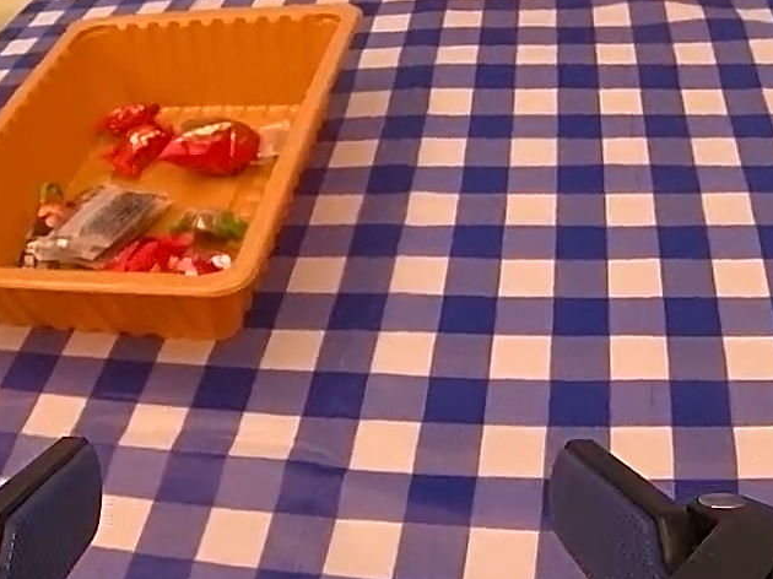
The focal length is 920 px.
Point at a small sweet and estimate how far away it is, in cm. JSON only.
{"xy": [216, 146], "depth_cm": 55.7}
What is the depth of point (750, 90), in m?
0.551
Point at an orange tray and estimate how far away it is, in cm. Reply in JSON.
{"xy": [257, 69], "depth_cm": 61.4}
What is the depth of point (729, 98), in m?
0.548
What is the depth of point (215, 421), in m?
0.423
